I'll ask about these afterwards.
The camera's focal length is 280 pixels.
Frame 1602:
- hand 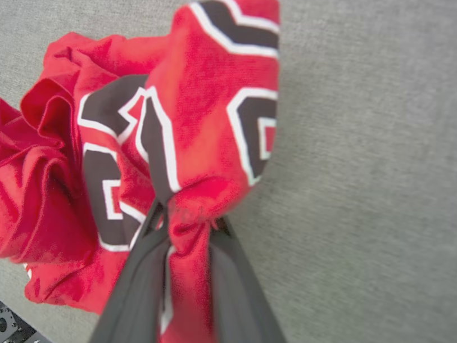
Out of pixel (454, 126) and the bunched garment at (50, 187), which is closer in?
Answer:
the bunched garment at (50, 187)
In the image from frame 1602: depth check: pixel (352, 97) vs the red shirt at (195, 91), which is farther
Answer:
pixel (352, 97)
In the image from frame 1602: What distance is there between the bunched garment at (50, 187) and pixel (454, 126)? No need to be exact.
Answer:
0.18 m
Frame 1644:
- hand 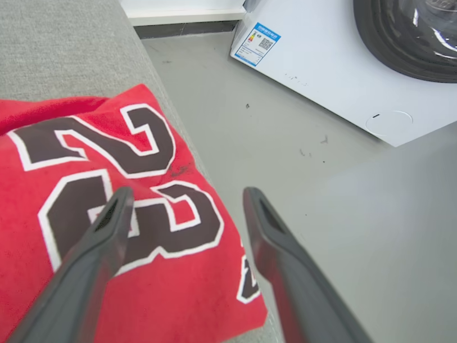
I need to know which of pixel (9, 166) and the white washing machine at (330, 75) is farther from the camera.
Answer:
the white washing machine at (330, 75)
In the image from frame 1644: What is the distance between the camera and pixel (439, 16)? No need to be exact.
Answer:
0.58 m
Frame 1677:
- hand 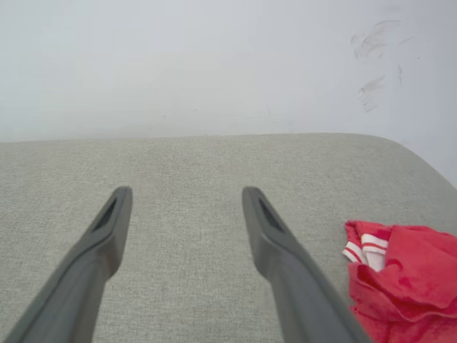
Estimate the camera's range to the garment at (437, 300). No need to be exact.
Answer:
0.19 m
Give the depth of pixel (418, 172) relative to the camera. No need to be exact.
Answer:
0.40 m
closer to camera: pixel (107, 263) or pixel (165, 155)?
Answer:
pixel (107, 263)
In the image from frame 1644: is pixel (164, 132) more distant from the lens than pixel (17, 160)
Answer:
yes
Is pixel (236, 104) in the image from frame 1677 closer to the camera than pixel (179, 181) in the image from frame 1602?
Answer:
no
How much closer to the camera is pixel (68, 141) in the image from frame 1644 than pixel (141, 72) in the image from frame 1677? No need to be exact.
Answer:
0.46 m
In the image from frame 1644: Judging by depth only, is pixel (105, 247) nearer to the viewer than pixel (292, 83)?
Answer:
yes
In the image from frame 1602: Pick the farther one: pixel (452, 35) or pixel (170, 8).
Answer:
pixel (170, 8)
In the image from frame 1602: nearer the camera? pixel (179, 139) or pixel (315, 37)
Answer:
pixel (179, 139)
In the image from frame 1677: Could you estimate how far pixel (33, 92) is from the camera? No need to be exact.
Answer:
0.57 m
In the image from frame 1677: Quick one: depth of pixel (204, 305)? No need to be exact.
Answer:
0.22 m
